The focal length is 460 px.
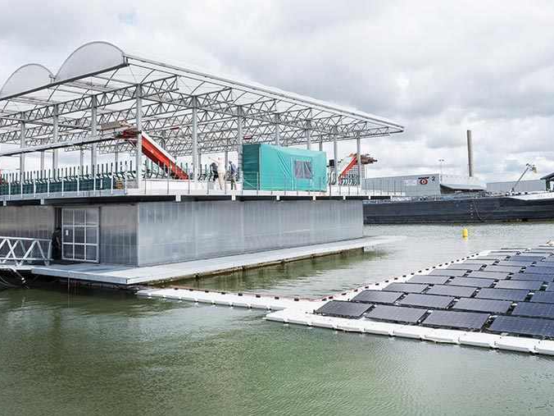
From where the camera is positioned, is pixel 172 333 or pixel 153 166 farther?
pixel 153 166

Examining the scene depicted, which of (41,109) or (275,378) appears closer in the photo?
(275,378)

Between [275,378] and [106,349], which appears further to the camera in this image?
[106,349]

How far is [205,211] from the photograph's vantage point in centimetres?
2217

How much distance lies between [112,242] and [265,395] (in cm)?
1418

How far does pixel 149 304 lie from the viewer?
15.4 metres

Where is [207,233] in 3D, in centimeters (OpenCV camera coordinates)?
(-336, 123, 2232)

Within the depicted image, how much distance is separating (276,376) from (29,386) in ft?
14.7

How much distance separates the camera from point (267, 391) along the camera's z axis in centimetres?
780

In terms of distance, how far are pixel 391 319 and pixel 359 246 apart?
1883 cm

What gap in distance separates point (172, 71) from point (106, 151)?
21.3m

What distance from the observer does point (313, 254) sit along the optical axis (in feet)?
89.9

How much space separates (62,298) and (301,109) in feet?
53.6

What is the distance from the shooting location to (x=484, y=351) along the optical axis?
955 cm

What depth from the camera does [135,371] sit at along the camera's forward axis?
8987 millimetres

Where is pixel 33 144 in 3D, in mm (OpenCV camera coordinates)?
(-18851, -4880, 35486)

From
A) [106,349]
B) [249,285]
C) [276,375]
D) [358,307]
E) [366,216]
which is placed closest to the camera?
[276,375]

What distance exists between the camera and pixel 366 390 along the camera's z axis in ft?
25.3

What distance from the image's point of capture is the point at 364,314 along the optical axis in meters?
12.2

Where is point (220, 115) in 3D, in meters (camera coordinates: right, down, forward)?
(-3.62, -5.88, 29.26)

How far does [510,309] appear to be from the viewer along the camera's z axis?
12.3 meters

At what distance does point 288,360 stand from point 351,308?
381cm

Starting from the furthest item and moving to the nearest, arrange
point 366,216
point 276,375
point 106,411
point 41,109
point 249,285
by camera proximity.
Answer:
point 366,216, point 41,109, point 249,285, point 276,375, point 106,411
